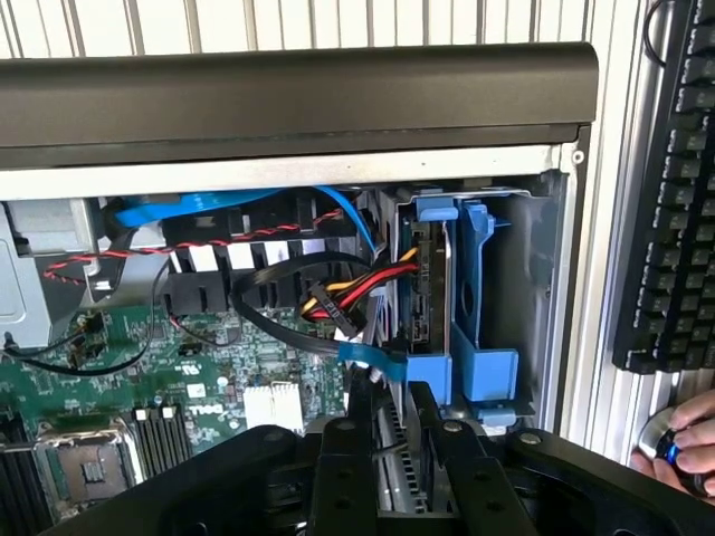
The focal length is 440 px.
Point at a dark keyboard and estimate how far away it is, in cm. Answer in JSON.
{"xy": [666, 321], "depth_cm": 35.8}
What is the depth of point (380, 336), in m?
0.30
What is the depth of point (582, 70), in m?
0.16
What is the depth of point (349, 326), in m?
0.16
